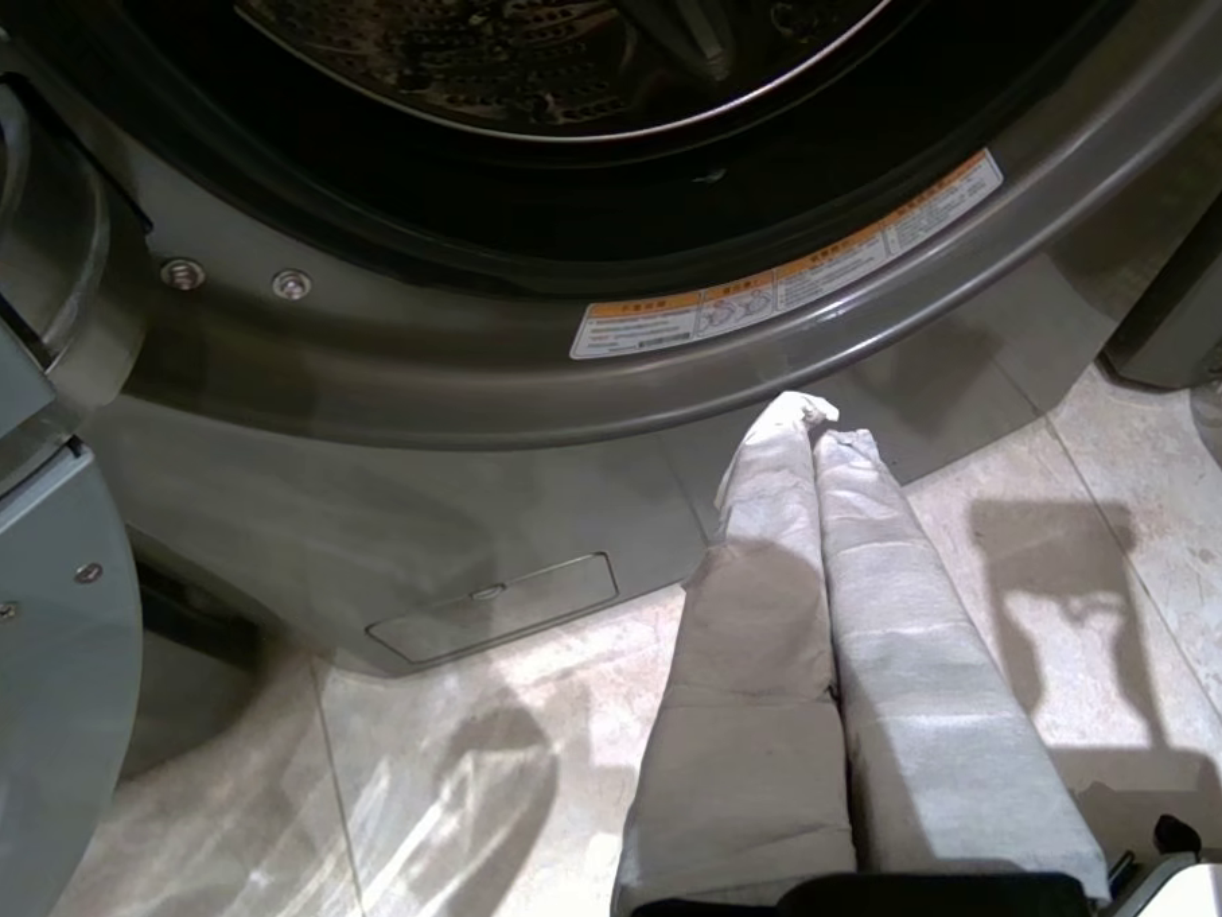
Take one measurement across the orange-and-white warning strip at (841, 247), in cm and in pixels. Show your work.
True span ~ 24.6 cm
Edge pixels: (571, 355), (1000, 185)
Apparent span = sqrt((1000 - 571)**2 + (355 - 185)**2) = 461 px
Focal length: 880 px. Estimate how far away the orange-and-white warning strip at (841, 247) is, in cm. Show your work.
Distance from the camera = focal length * true span / apparent span = 880 * 24.6 / 461 = 47.0 cm
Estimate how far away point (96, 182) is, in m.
0.26
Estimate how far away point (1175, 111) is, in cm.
43.8
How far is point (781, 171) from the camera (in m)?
0.44
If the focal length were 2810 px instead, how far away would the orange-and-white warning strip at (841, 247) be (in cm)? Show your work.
Distance from the camera = focal length * true span / apparent span = 2810 * 24.6 / 461 = 149.9 cm
